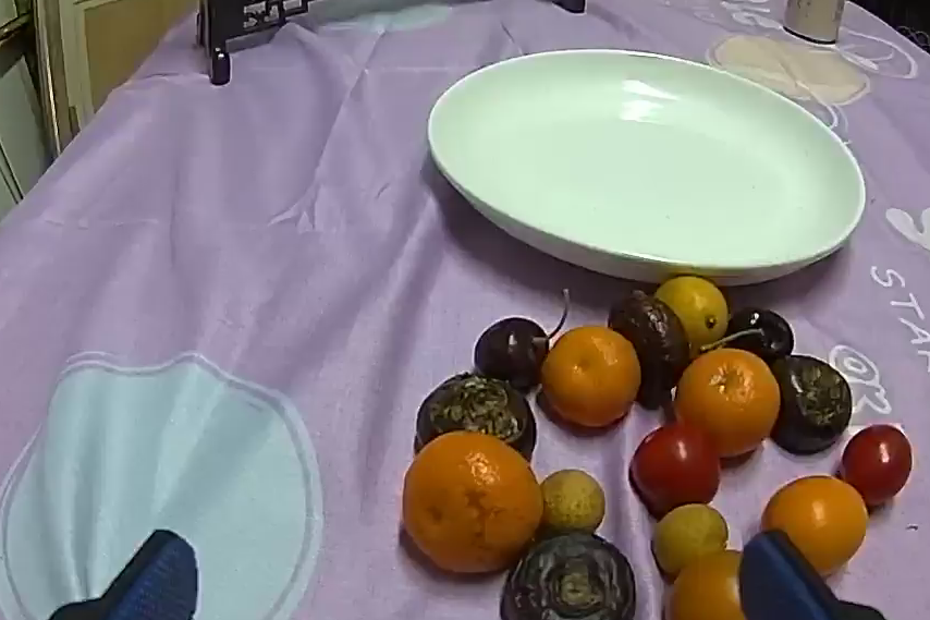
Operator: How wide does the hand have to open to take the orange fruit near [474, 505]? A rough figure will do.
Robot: approximately 0.04 m
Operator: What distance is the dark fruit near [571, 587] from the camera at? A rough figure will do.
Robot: approximately 0.19 m
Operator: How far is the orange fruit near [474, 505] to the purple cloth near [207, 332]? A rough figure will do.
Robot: approximately 0.17 m
